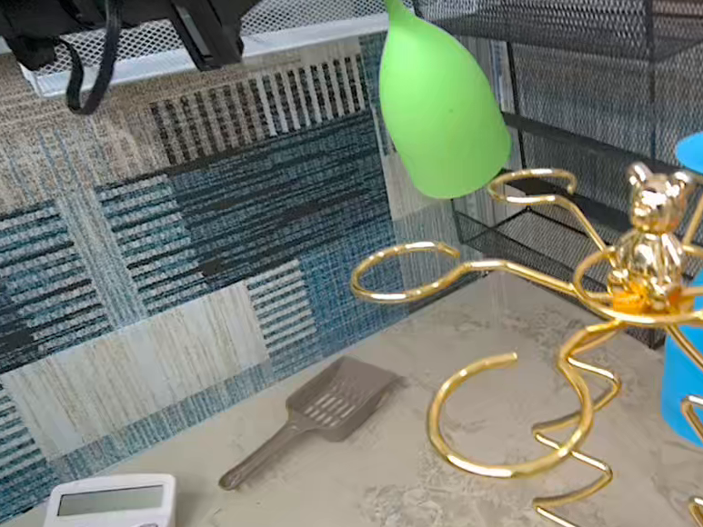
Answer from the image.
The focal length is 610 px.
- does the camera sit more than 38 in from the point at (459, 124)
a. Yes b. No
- b
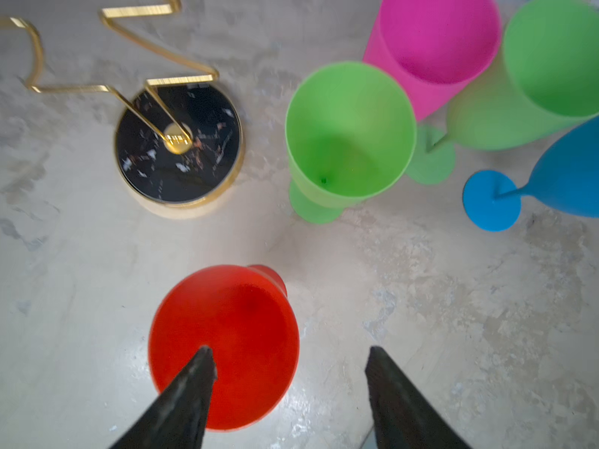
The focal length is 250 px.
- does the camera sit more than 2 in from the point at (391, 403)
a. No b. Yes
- b
